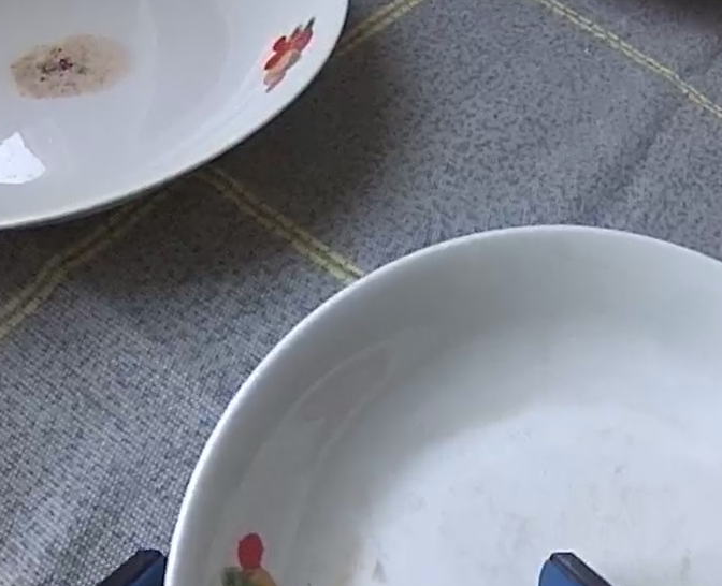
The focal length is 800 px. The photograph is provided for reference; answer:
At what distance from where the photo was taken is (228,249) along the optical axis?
20.7 cm

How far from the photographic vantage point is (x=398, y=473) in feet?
0.532

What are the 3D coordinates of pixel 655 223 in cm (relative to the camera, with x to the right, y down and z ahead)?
(8.8, -2.2, 22.9)

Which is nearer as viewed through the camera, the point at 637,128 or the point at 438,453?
the point at 438,453

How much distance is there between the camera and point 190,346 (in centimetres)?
19.0

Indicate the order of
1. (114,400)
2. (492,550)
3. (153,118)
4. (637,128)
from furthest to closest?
1. (637,128)
2. (153,118)
3. (114,400)
4. (492,550)

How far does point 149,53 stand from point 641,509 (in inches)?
7.56

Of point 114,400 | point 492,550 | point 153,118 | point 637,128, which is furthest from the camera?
point 637,128

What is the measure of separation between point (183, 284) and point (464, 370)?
0.248ft

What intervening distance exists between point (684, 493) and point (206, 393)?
114mm

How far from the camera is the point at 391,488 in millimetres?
161

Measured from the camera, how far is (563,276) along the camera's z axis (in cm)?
17.2

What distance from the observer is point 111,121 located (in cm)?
22.1

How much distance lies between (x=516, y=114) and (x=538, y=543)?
0.139 m

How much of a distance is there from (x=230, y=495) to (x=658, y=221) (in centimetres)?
15.7

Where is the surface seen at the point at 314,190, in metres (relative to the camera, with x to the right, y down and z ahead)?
(-0.013, -0.028, 0.220)

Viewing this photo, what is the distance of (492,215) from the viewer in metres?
0.222

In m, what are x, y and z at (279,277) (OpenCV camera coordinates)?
(-0.021, -0.004, 0.204)

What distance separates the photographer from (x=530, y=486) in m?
0.166

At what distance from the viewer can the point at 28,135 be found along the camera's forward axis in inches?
8.51

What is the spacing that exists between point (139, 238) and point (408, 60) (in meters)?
0.108
